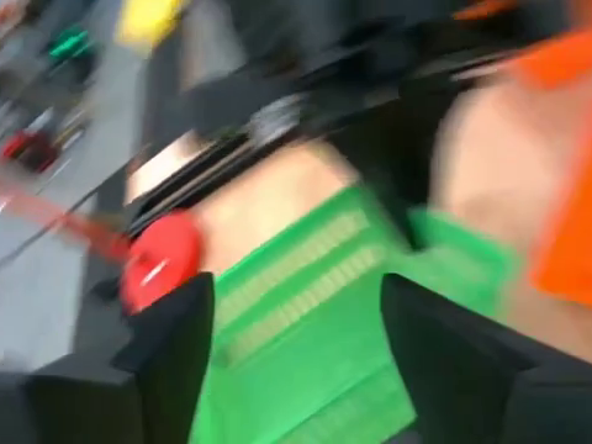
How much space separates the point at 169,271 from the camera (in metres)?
0.521

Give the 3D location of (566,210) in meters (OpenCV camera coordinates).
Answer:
(0.181, -0.008, 0.282)

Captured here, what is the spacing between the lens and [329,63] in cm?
15.8

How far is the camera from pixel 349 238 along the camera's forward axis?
0.828ft

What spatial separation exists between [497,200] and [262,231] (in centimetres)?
25.6

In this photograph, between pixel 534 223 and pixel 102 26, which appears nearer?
pixel 534 223

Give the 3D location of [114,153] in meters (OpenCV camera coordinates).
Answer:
(-1.280, -0.482, 2.712)

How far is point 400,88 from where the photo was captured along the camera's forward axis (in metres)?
0.166

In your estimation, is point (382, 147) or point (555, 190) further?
point (555, 190)

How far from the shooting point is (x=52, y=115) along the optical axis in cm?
345.3

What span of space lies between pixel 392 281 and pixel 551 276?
0.218m

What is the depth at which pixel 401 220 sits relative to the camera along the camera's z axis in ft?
0.607

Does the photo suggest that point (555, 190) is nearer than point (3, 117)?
Yes

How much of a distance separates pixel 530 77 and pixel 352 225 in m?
0.252

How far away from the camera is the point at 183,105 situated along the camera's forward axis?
0.140 meters

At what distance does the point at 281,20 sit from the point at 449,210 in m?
0.262

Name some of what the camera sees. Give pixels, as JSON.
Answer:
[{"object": "basket", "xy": [310, 322]}]

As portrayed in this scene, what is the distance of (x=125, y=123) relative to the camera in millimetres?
2808
